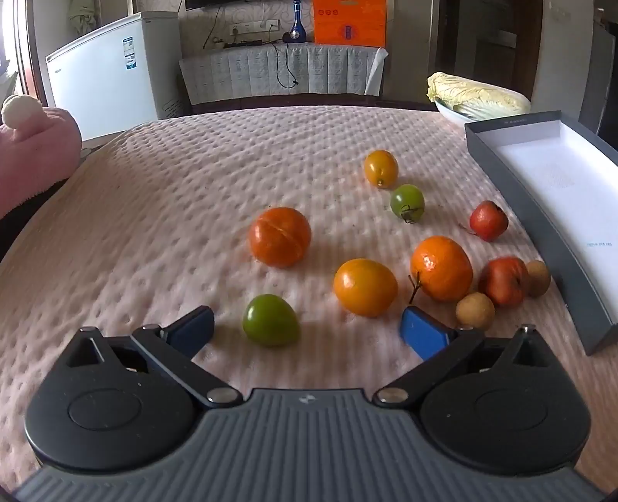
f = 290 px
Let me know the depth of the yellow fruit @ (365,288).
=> The depth is 146mm.
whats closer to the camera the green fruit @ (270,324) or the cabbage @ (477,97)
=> Pretty sure it's the green fruit.
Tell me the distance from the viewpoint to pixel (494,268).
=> 147mm from the camera.
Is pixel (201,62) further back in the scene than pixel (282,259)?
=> Yes.
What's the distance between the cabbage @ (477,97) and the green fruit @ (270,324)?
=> ~469mm
